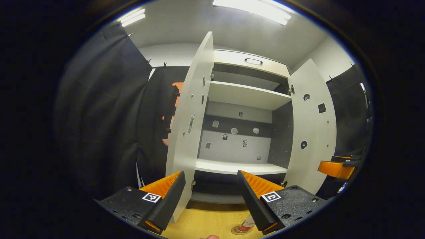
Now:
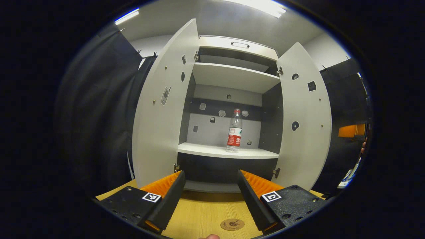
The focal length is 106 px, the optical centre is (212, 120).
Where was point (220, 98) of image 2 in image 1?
[232, 115]
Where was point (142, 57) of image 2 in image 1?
[152, 67]
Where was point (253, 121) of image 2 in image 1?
[263, 138]
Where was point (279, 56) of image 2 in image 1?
[290, 73]
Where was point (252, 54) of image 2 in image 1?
[265, 72]
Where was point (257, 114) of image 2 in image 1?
[267, 130]
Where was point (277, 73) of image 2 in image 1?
[289, 92]
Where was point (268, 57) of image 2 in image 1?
[280, 74]
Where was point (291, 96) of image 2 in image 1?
[301, 116]
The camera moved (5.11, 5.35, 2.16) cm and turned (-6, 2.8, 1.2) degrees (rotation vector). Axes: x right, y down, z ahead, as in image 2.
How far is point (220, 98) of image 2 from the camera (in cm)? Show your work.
In image 1: (232, 115)
Lens distortion: small
Without the rotation = (232, 115) rotated by (6, -2.8, -1.2) degrees = (227, 103)
Disparity in x = 227 - 220 = 7 px, too small to triangulate
Depth ≈ 69.7 cm
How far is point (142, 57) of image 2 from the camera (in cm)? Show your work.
In image 1: (152, 67)
Lens distortion: too large to triangulate
Depth ≈ 86.6 cm
